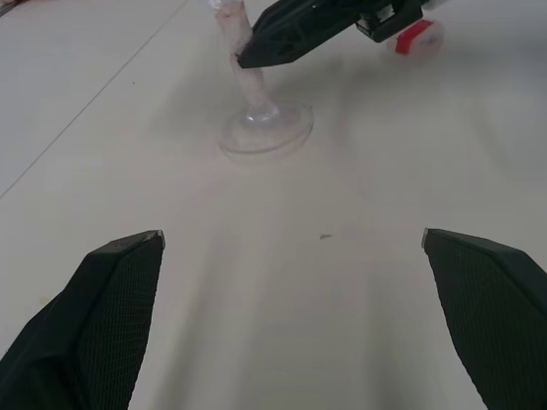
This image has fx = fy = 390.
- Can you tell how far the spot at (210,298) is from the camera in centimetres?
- 18.6 cm
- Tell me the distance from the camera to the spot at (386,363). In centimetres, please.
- 15.3 cm
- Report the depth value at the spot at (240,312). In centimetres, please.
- 17.9 cm
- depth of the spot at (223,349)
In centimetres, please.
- 16.9 cm
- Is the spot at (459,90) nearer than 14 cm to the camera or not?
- no
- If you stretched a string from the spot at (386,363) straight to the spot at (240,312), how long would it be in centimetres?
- 6.6 cm
